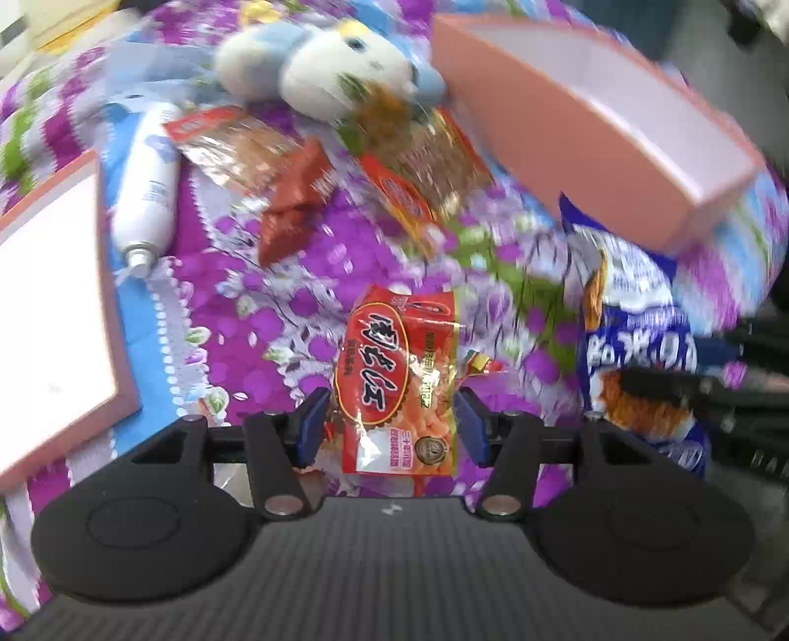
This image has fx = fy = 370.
### Would the left-right distance between the white bottle at (x=143, y=221) and the red snack packet at (x=395, y=366) start shrinking if the white bottle at (x=143, y=221) rolled toward the left of the picture?
[A] no
[B] yes
A

### Using the usual image convention with the origin at the top-left corner, which has a greater row index: the white bottle at (x=143, y=221) or the plush toy at (x=294, y=63)?
[A] the plush toy
[B] the white bottle
B

### In which direction, left or right, would the white bottle at (x=143, y=221) travel across the frame if it were taken away from the middle?
[A] right
[B] left
B

### After rotating the image 180 degrees, would the red snack packet at (x=395, y=366) be shown higher than the plush toy at (x=294, y=63)?
[A] no
[B] yes
B

### If a horizontal line swept up the image from its bottom edge, which would it touch first, the white bottle at (x=143, y=221) or the red snack packet at (x=395, y=366)?
[A] the white bottle
[B] the red snack packet
B

